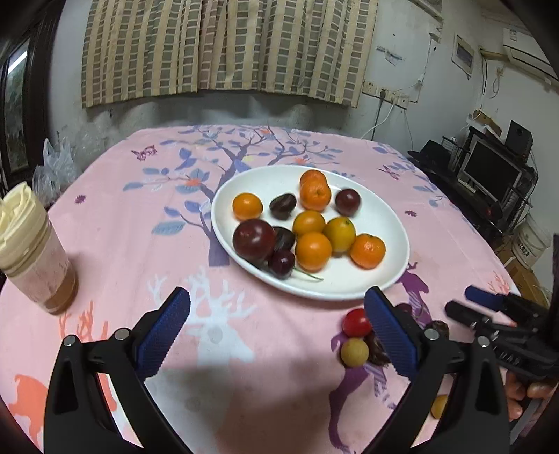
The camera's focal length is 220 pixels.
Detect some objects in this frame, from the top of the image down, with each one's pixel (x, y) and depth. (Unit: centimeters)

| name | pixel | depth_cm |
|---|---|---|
| orange citrus fruit | [311, 174] | 32.3 |
| orange citrus fruit | [315, 193] | 28.7 |
| orange citrus fruit | [246, 206] | 24.8 |
| dark brown chestnut | [281, 207] | 27.2 |
| orange citrus fruit | [307, 221] | 23.8 |
| orange citrus fruit | [340, 231] | 21.8 |
| dark brown chestnut | [285, 239] | 22.1 |
| orange citrus fruit | [313, 250] | 20.6 |
| orange citrus fruit | [367, 251] | 22.1 |
| white oval plate | [343, 280] | 21.9 |
| red cherry tomato | [355, 323] | 16.5 |
| dark brown chestnut | [377, 356] | 14.8 |

